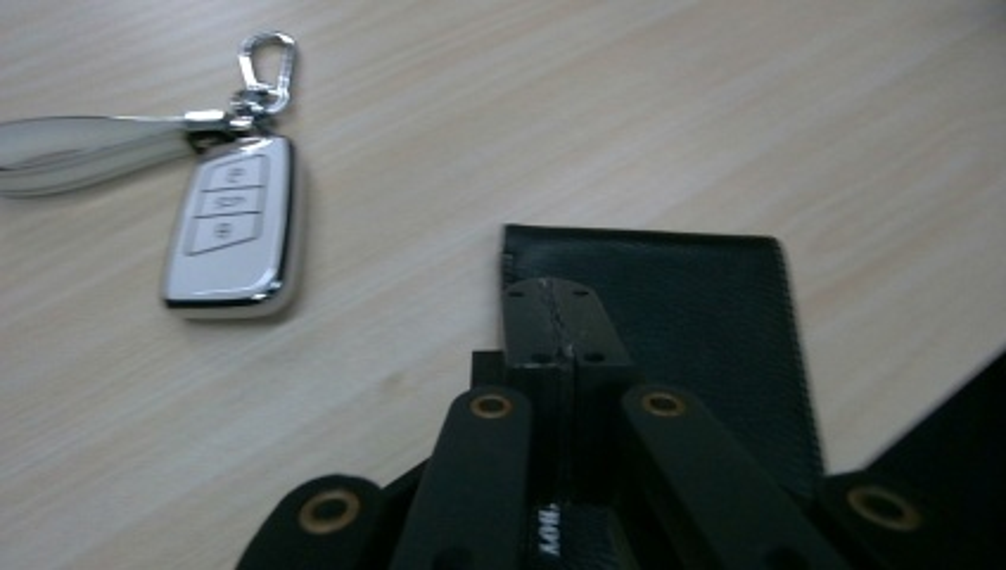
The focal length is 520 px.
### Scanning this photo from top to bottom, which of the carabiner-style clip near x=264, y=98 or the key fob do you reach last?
The key fob.

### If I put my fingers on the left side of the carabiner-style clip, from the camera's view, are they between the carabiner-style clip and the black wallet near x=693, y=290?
No.

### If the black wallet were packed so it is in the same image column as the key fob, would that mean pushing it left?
Yes.

